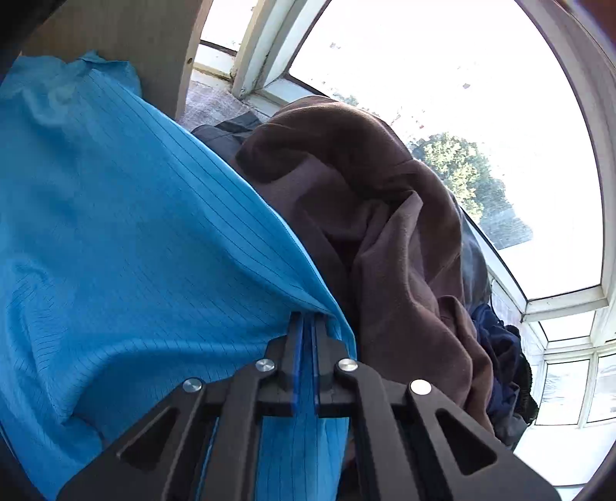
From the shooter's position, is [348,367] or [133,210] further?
[133,210]

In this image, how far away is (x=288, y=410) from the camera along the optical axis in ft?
0.198

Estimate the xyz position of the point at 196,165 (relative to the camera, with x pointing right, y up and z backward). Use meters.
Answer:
(-0.051, 0.041, -0.092)

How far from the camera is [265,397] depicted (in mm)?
62

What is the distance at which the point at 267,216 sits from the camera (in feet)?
0.318

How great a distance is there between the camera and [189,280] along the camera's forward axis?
0.106m

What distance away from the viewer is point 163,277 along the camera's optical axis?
0.340ft

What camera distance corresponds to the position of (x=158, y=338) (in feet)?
0.324

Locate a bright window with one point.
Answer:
(462, 116)

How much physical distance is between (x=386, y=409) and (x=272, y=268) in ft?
0.240

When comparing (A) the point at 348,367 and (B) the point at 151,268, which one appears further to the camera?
(B) the point at 151,268

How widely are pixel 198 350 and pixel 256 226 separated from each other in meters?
0.070

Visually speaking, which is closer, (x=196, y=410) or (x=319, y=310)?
(x=196, y=410)

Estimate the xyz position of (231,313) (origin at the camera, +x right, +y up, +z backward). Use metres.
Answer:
(-0.039, -0.028, -0.110)

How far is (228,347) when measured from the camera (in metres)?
0.110

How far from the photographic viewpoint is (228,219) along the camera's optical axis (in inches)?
3.88

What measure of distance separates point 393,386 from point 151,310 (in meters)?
0.116

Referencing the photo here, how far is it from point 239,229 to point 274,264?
2.2cm
